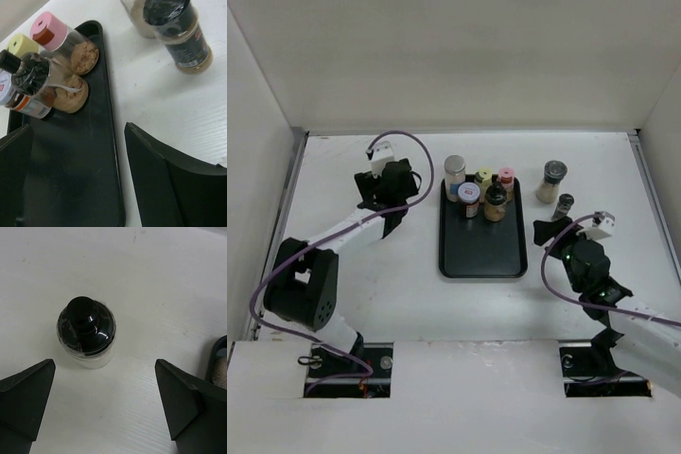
<question>How far forward of the tool tip is the black-capped jar @ (180, 25), along the tool axis? Reply in plain English.</question>
<answer>Projected onto the approach axis, the distance from the fingertips to the black-capped jar @ (180, 25) comes to 8.2 cm.</answer>
<question>The black-capped jar @ (180, 25), left or right of the fingertips, and how much? Reply in plain English.</question>
<answer>Compared with the fingertips, the black-capped jar @ (180, 25) sits off to the side by 8.7 cm right.</answer>
